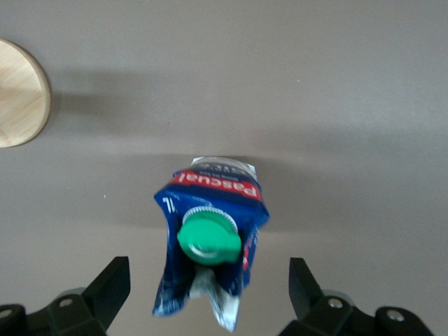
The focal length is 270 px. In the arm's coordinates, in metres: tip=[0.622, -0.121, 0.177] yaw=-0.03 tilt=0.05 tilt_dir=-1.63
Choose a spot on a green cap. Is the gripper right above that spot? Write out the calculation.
Green cap: pixel (209, 240)
Where the gripper would land: (209, 273)
Error right in the image ≈ 0.001 m
Error up in the image ≈ 0.027 m
Image right, in the arm's axes = (cos(yaw), sin(yaw)) = (cos(-0.03), sin(-0.03)) = (1.000, -0.030)
Image up, in the arm's axes = (-sin(yaw), cos(yaw)) = (0.030, 1.000)
Move = error right × image right + error up × image up = 0.001 × (1.000, -0.030) + 0.027 × (0.030, 1.000) = (0.002, 0.027) m
New position = tip + move = (0.622, -0.121) + (0.002, 0.027) = (0.624, -0.094) m
Distance to move = √(0.002² + 0.027²) = 0.027 m
Lined up (within 0.02 m)? 0.027 ≥ 0.02, so no
